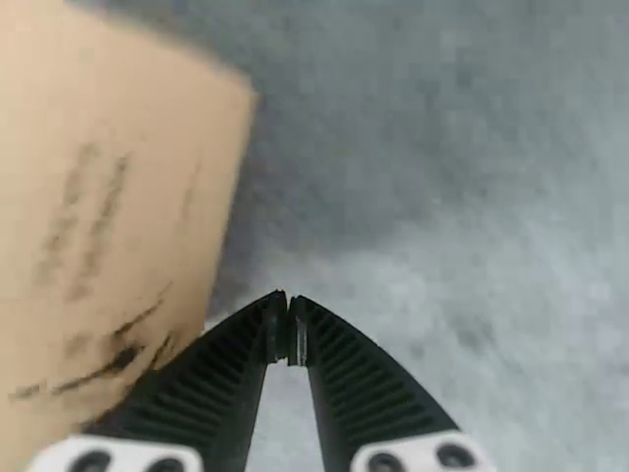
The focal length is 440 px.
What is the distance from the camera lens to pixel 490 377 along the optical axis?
6.46 inches

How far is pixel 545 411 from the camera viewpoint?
173 millimetres

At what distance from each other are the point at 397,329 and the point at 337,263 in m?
0.034

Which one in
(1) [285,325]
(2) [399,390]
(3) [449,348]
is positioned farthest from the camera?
(3) [449,348]

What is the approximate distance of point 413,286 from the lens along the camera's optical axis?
0.148m

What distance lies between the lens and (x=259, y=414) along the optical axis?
0.164 m

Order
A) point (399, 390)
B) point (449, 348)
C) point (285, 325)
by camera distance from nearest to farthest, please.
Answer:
point (399, 390)
point (285, 325)
point (449, 348)

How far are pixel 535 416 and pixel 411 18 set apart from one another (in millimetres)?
152

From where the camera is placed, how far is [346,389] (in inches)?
3.69

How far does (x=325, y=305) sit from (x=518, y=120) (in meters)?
0.082

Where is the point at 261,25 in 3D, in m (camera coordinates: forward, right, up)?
(0.116, -0.016, 0.055)

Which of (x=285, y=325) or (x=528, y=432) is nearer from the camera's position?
(x=285, y=325)

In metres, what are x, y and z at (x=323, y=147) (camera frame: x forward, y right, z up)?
(0.128, 0.000, 0.026)

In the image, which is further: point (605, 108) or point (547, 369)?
point (547, 369)

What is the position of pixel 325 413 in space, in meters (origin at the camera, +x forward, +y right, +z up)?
(0.090, 0.000, -0.036)

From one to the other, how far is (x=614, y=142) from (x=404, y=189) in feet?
0.210

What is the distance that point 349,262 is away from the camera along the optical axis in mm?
143

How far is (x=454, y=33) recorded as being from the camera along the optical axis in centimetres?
11.9

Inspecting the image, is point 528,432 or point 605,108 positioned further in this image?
point 528,432

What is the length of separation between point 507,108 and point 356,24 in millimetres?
49

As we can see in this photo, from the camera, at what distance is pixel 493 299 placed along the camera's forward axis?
15.1 centimetres

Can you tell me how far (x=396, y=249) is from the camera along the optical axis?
142 millimetres

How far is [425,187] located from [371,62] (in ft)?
0.129
